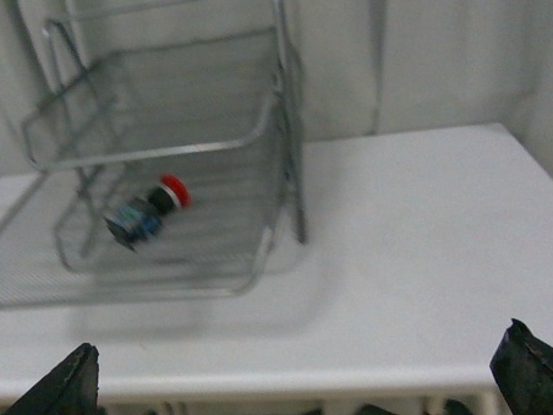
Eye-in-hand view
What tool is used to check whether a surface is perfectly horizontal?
A spirit level
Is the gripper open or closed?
The gripper is open, with its two fingers wide apart.
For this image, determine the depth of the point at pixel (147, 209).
~45.0 centimeters
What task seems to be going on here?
The robot seems to be moving a small object onto or off a rack, though the photo alone doesn't make it certain.
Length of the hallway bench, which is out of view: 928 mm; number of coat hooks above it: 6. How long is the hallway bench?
928 mm
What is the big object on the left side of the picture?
A tiered metal mesh rack
